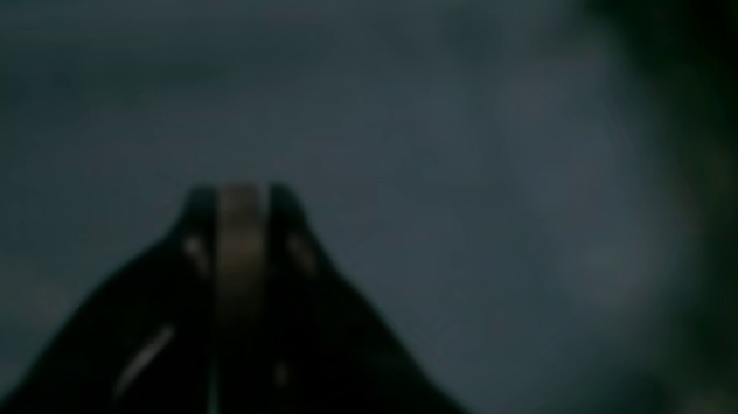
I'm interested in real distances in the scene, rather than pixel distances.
Based on this photo, what's the distance between the spot at pixel <667, 364> and the spot at pixel <649, 273>?
Answer: 3.0 cm
Can you tell how far the spot at pixel <661, 109> is from the camera?
A) 34.7 cm
B) 23.2 cm
Answer: B
The spot at pixel <345, 86> — depth?
A) 68.8 cm
B) 30.7 cm
C) 46.0 cm
D) 20.6 cm
Answer: D
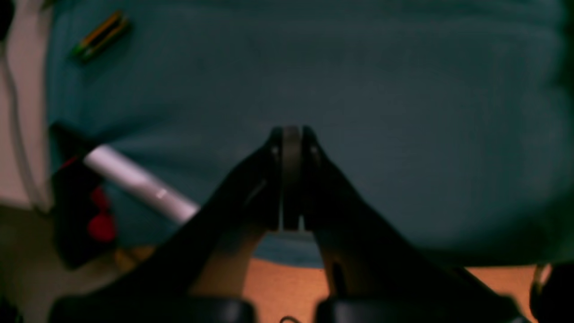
Based on this photo, what's the distance between the spot at pixel <505, 15> and the spot at pixel <95, 76>?
A) 137.2 cm
B) 32.1 cm
C) 15.5 cm
D) 66.4 cm
Answer: B
Can you tell how far the spot at pixel <462, 212> is from the camera?
A) 17.6 cm
B) 8.6 cm
Answer: A
The spot at pixel <560, 144> — depth?
A) 9.2 cm
B) 5.1 cm
C) 16.5 cm
D) 2.9 cm
Answer: C
